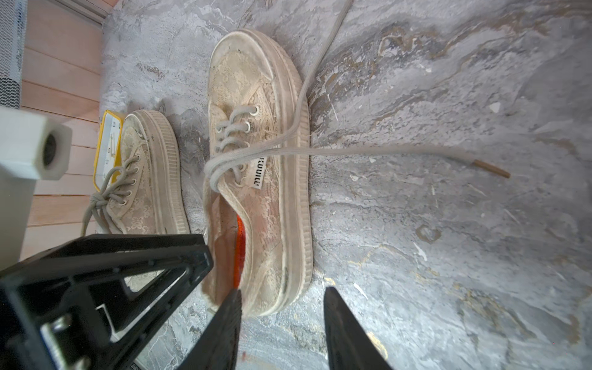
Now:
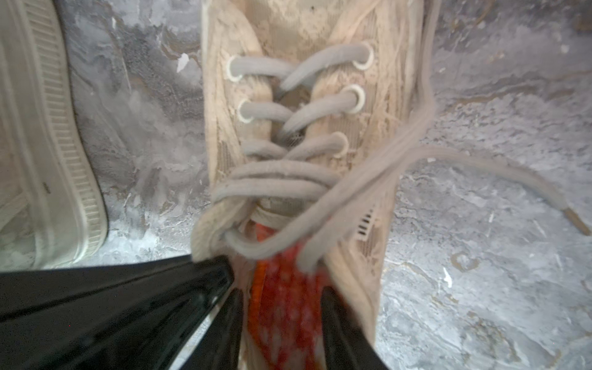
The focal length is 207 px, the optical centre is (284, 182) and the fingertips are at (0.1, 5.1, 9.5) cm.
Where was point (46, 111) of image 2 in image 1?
[169, 190]
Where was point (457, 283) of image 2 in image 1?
[431, 255]
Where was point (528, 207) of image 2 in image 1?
[458, 175]
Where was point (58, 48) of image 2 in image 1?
[176, 159]
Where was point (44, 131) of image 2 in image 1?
[167, 200]
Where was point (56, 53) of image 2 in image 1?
[175, 161]
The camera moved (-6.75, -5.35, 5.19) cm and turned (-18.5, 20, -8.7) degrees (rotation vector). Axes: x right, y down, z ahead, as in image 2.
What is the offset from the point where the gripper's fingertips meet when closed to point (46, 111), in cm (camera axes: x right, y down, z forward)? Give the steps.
Match in image 1: (169, 190)
Lens distortion: small, but non-square pixels can throw off triangulation
Depth ~ 15.6 cm
Right of the camera ~ -18.0 cm
Down from the camera ~ -5.0 cm
From the fingertips = (right, down, depth) - fingertips = (-18.0, -5.0, 15.6) - (0.1, 5.1, 9.5) = (-18.1, -10.1, 6.1) cm
If I closed now, would that point be between the fingertips? no
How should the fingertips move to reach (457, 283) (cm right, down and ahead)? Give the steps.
Match in image 1: (431, 255)
Lens distortion: small
With the camera's turn undone = (431, 255) rotated by (18.5, -20, 8.7) degrees = (330, 192)
Parallax in x = 330 - 457 = -127 px
Pixels from centre = 330 - 284 = 46 px
Depth = (focal length * move right - pixels from centre * move ahead) / parallax = (207 * (-6.75) - 46 * 5.19) / (-127) = (-1397.25 - 238.74) / (-127) = -1635.99 / (-127) = 12.9 cm
Right of the camera ~ 10.9 cm
Down from the camera ~ 5.9 cm
From the fingertips = (right, down, depth) - fingertips = (10.9, 5.9, 12.9) - (0.1, 5.1, 9.5) = (10.8, 0.8, 3.4) cm
If I closed now, would that point be between the fingertips? no
